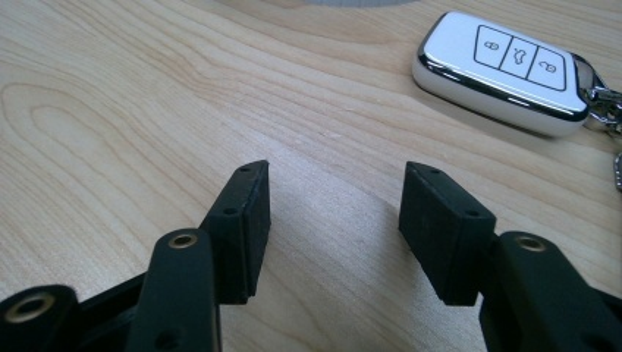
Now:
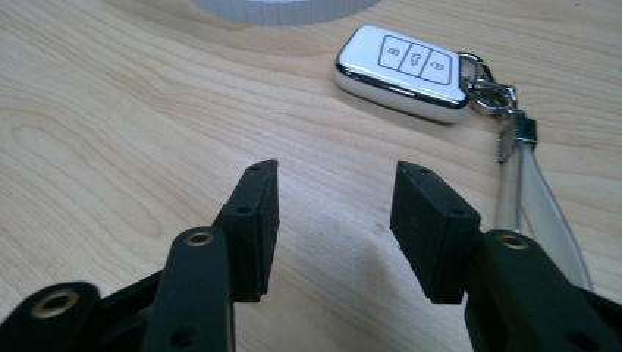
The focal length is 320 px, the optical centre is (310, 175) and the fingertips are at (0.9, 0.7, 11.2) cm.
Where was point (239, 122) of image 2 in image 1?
[299, 118]
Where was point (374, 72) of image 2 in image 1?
[466, 69]
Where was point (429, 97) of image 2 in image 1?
[536, 105]
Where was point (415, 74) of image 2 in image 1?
[521, 75]
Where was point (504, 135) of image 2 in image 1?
out of view
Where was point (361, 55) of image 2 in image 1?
[451, 46]
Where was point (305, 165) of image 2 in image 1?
[379, 175]
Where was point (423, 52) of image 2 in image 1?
[528, 48]
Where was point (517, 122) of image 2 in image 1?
out of view
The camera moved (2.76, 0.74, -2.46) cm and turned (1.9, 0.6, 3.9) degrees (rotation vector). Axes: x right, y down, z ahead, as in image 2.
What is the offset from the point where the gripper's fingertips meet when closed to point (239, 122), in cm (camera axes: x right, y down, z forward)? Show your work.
In image 1: (299, 118)
Lens distortion: small
Corrected for the turn = (299, 118) rotated by (-1.9, -0.6, -3.9) degrees = (292, 130)
Disparity in x = 292 − 239 = 53 px
Pixels from centre = 292 − 310 = -18 px
Depth = (focal length × move right − pixels from centre × move ahead) / disparity = (320 × 2.76 − (-18) × (-2.46)) / 53 = (883.2 − 44.28) / 53 = 838.92 / 53 = 15.8 cm
Right of the camera = (x − centre x) × depth / focal length = (239 − 310) × 15.8 / 320 = -3.5 cm
Down from the camera = (y − centre y) × depth / focal length = (122 − 175) × 15.8 / 320 = -2.6 cm
From the fingertips = (right, down, depth) − fingertips = (-3.5, -2.6, 15.8) − (0.9, 0.7, 11.2) = (-4.4, -3.3, 4.6) cm
Between the fingers? no
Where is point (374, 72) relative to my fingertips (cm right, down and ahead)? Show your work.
In image 1: (466, 69)
Lens distortion: small
Corrected for the turn = (466, 69) rotated by (-1.9, -0.6, -3.9) degrees = (453, 71)
Disparity in x = 453 − 374 = 79 px
Pixels from centre = 453 − 310 = 143 px
Depth = (focal length × move right − pixels from centre × move ahead) / disparity = (320 × 2.76 − 143 × (-2.46)) / 79 = (883.2 − (-351.78)) / 79 = 1234.98 / 79 = 15.6 cm
Right of the camera = (x − centre x) × depth / focal length = (374 − 310) × 15.6 / 320 = 3.1 cm
Down from the camera = (y − centre y) × depth / focal length = (72 − 175) × 15.6 / 320 = -5.0 cm
From the fingertips = (right, down, depth) − fingertips = (3.1, -5.0, 15.6) − (0.9, 0.7, 11.2) = (2.2, -5.7, 4.4) cm
Between the fingers? no
